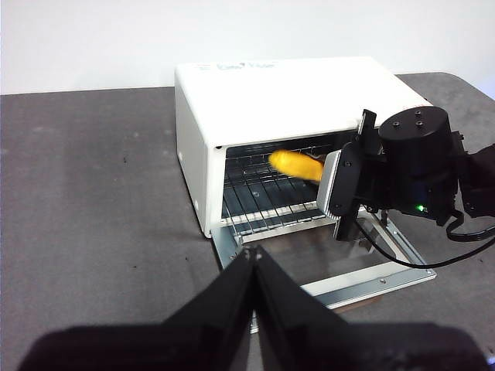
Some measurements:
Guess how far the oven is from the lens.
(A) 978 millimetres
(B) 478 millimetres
B
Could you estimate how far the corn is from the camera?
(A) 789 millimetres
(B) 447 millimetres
B
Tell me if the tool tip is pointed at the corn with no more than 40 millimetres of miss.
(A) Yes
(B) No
B
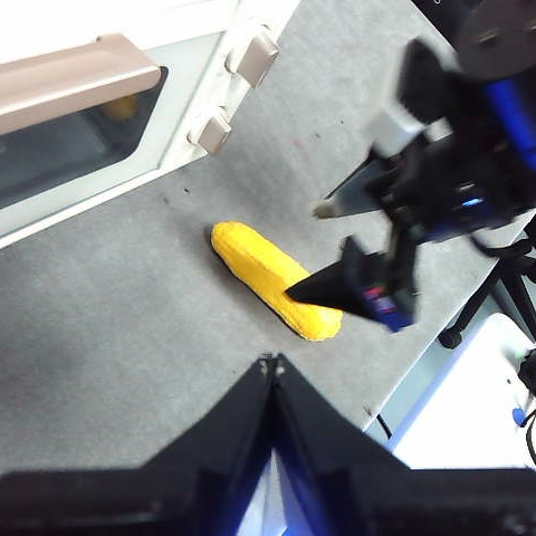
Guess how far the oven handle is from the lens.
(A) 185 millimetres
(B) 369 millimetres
A
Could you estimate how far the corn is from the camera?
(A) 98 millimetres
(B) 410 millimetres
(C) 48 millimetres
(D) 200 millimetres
B
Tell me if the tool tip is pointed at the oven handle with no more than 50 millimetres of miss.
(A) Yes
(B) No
B
